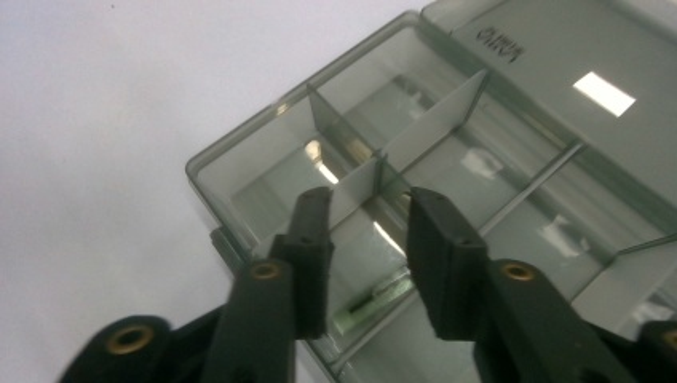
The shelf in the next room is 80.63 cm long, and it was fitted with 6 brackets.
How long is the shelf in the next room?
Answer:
The shelf in the next room is 80.63 cm long.
How much distance separates the camera from the thin divider wall at pixel [435, 112]? I need it in meters.
Answer:
0.148
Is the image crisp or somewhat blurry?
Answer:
Somewhat blurry and grainy.
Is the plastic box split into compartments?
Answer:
Yes, it is.
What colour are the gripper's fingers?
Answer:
Black or dark grey.
